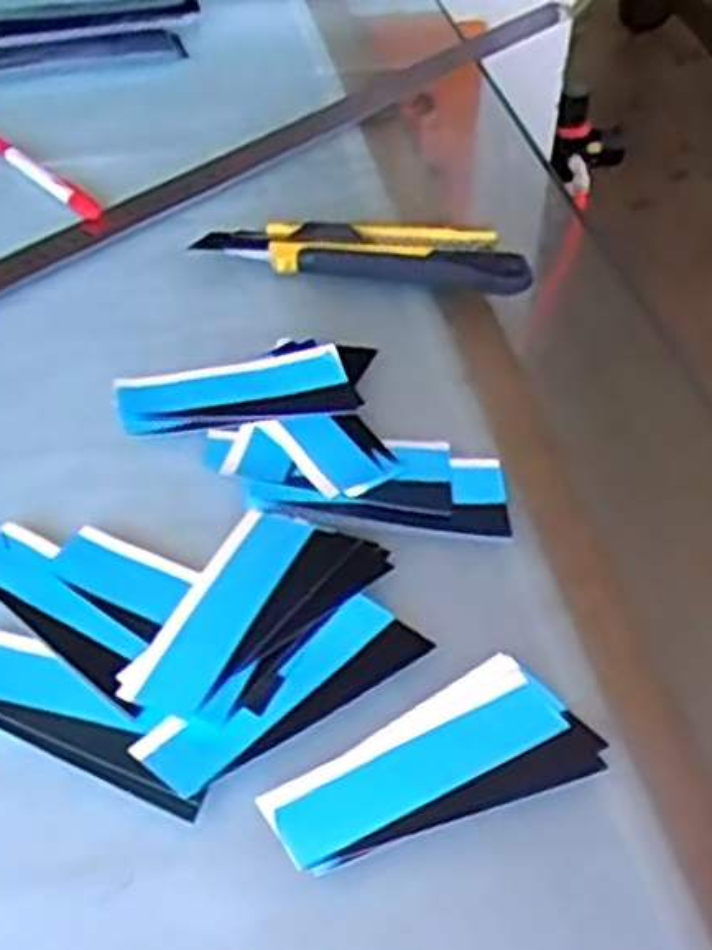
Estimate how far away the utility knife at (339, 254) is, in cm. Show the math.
Edges: (197, 238), (533, 273)
Actual size across the view ≈ 16.3 cm
Apparent size = √((533 - 197)² + (273 - 238)²) = 338 px
Focal length ≈ 1130 px
Depth = focal length · actual size / apparent size = 1130 · 16.3 / 338 = 54.5 cm
